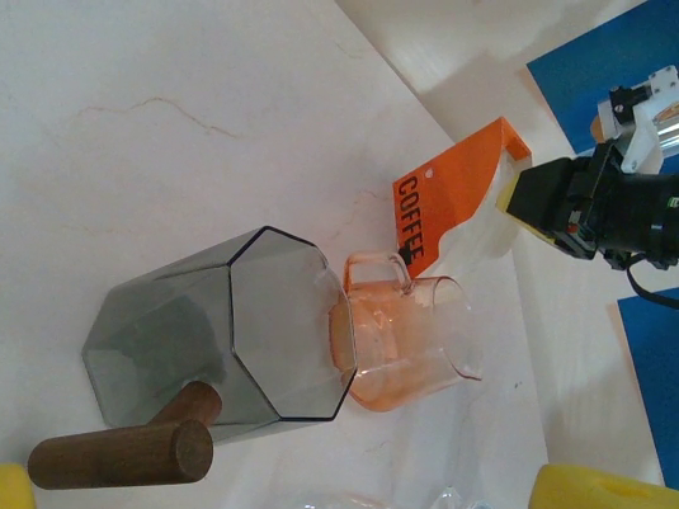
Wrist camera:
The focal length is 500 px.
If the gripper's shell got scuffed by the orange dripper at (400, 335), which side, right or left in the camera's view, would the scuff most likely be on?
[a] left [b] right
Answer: b
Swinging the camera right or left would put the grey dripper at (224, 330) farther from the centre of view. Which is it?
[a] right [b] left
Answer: a
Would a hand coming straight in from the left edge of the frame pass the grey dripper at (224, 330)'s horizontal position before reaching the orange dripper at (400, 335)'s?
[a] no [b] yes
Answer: b
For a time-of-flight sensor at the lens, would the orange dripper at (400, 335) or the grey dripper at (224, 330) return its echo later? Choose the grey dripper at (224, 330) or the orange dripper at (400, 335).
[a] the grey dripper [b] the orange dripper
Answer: b
